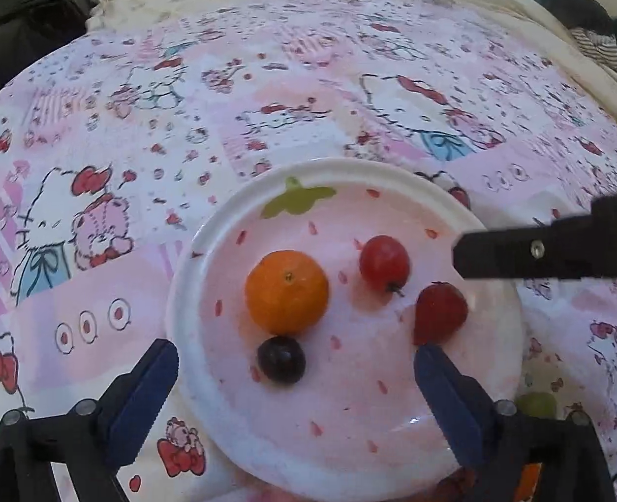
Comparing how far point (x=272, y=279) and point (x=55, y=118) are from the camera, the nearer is point (x=272, y=279).
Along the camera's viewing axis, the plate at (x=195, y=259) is 0.154 m out.
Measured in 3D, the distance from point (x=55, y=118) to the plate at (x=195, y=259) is 0.271 m.
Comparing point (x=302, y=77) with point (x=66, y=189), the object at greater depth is point (x=302, y=77).
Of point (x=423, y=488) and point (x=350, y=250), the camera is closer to point (x=423, y=488).
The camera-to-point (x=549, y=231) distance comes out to 0.078 m.
